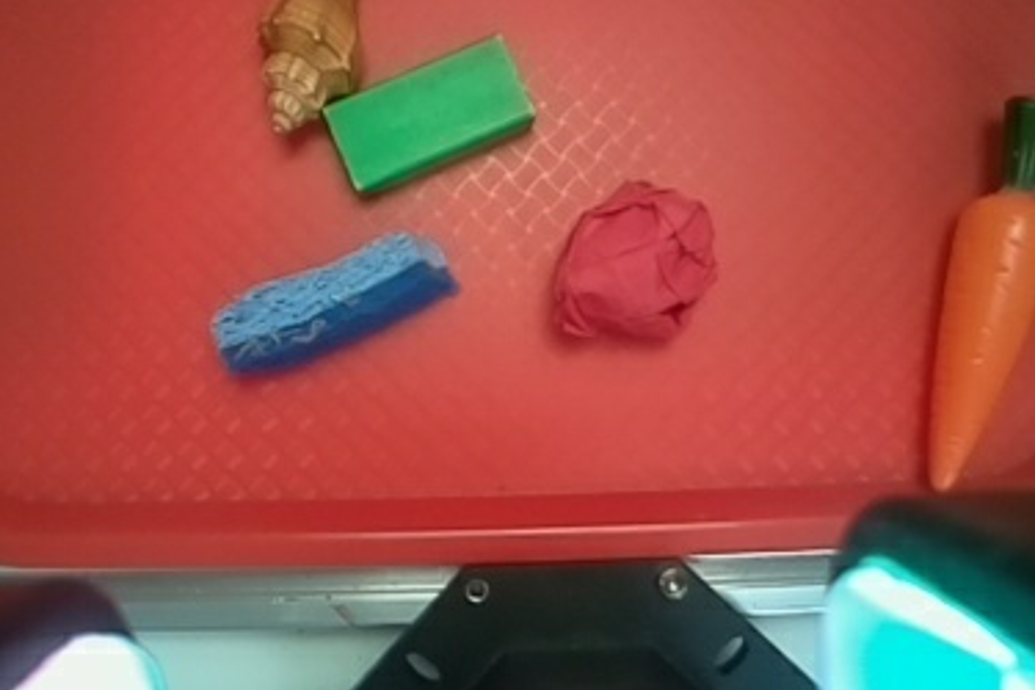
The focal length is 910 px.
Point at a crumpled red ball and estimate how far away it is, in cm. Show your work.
Location: (630, 263)
Edges: (556, 263), (716, 263)
Apparent size = 716 - 556 = 160 px
Real size: about 4.6 cm
Distance = focal length * real size / apparent size = 910 * 4.6 / 160 = 26.2 cm
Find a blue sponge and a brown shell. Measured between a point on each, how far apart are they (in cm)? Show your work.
Blue sponge: at (332, 304), depth: about 26.6 cm
Brown shell: at (321, 28), depth: about 27.3 cm
Offset in the image plane: about 8.4 cm
Depth offset = 27.3 - 26.6 = 0.7 cm
Straight-line distance = sqrt(offset in the image plane^2 + depth offset^2) = sqrt(8.4^2 + 0.7^2) = 8.4 cm
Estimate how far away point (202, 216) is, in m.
0.296
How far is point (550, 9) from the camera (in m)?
0.303
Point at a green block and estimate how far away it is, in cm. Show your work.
Location: (431, 109)
Edges: (340, 155), (521, 78)
Apparent size = sqrt((521 - 340)^2 + (155 - 78)^2) = 197 px
Real size: about 6.1 cm
Distance = focal length * real size / apparent size = 910 * 6.1 / 197 = 28.2 cm
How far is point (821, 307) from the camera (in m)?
0.295
